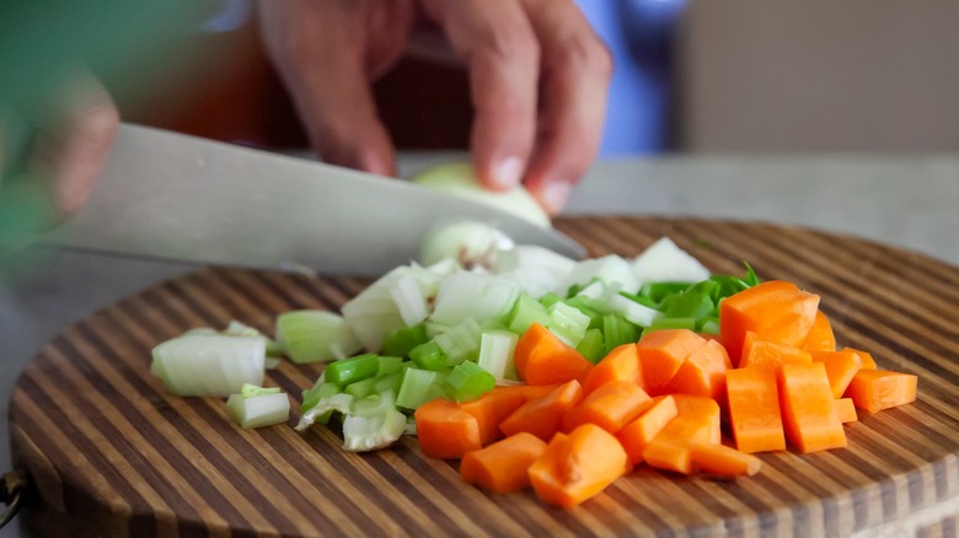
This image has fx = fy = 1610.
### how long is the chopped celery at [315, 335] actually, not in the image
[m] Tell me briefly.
Best guess, 0.028 m.

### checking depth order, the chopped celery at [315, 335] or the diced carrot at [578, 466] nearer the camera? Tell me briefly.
Looks like the diced carrot.

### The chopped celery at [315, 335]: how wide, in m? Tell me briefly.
Just about 0.017 m.

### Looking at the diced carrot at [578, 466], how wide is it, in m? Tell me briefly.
Roughly 0.019 m.

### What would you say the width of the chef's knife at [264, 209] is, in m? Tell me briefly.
My estimate is 0.039 m.

